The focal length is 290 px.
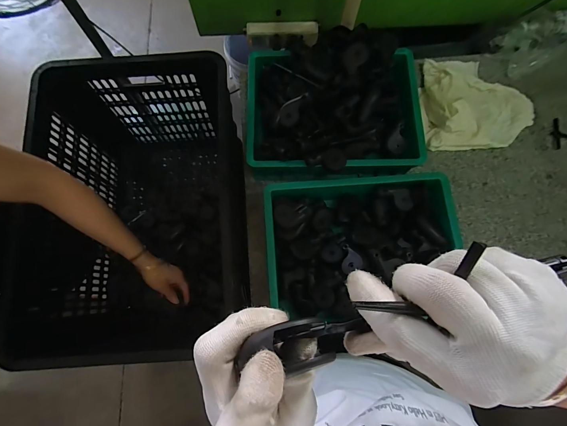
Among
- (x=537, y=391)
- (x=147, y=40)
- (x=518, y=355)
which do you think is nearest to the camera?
(x=518, y=355)

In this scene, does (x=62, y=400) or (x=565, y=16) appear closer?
(x=565, y=16)

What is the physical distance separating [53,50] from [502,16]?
6.292 feet

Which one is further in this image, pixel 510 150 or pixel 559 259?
pixel 510 150

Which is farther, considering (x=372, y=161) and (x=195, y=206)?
(x=195, y=206)

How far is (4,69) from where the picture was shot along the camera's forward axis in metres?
1.482

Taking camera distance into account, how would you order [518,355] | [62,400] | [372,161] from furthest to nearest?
[62,400]
[372,161]
[518,355]

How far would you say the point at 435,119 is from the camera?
0.657m

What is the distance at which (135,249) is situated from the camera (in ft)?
1.764

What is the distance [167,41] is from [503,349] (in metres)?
1.900

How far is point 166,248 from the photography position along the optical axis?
2.314 feet

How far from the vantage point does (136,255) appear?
536 millimetres

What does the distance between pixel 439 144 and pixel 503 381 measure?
60.4 cm

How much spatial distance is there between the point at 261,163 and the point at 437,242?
1.166 ft

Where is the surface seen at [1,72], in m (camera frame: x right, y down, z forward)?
(-1.453, -0.715, 1.475)

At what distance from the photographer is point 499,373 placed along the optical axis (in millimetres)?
137

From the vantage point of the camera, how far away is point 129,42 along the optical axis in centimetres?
155.9

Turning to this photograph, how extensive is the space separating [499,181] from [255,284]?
0.556m

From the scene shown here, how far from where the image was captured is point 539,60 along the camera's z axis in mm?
704

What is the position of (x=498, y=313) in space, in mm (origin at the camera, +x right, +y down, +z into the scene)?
(100, 47, 141)

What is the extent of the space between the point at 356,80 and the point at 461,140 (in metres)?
0.276

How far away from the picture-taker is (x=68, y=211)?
0.460 metres

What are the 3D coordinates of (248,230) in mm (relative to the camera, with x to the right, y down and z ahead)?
(-76, 38, 614)
